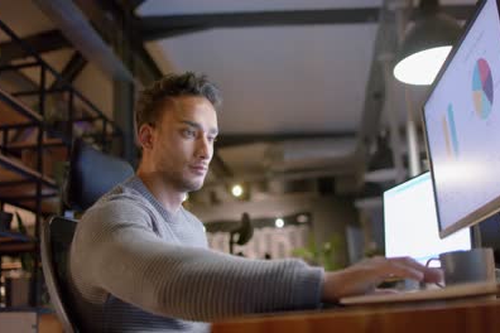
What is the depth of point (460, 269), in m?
0.914
